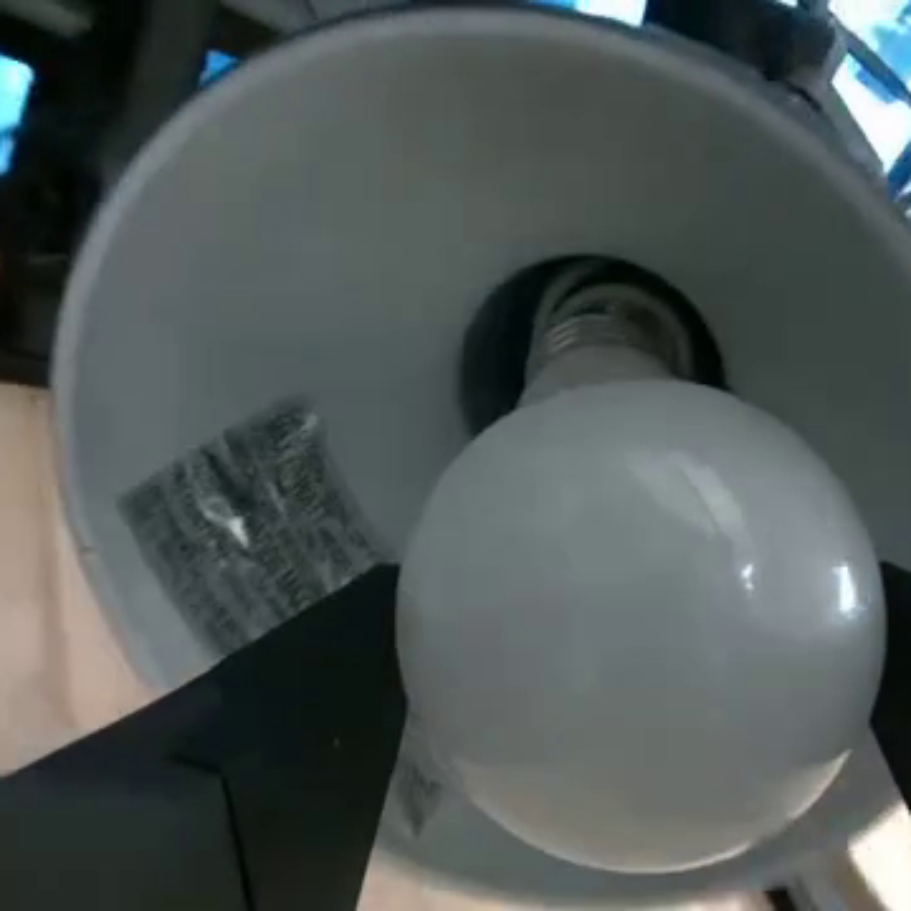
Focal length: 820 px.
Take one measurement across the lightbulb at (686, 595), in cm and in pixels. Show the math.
Physical size ≈ 5.1 cm
Edges: (416, 528), (883, 644)
Size in the image = √((883 − 416)² + (644 − 528)²) = 481 px
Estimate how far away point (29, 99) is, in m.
0.426
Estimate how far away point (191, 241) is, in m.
0.129
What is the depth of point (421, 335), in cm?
16.3
